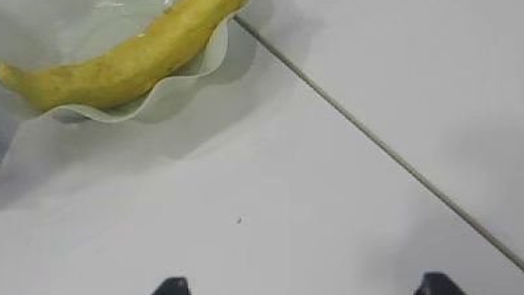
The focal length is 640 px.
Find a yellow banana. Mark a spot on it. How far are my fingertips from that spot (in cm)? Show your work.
Where the fingertips would meet: at (299, 293), depth ≈ 12.1 cm
Yellow banana: at (108, 80), depth ≈ 49.3 cm
Forward = object depth - fingertip depth = 49.3 - 12.1 = 37.2 cm
Right of the fingertips ≈ -14.9 cm
Down from the fingertips ≈ -8.4 cm
Total distance = √(forward² + right² + down²) = √(37.2² + (-14.9)² + (-8.4)²) = 40.9 cm
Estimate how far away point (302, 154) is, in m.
0.480
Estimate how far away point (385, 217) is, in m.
0.443
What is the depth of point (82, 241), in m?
0.456
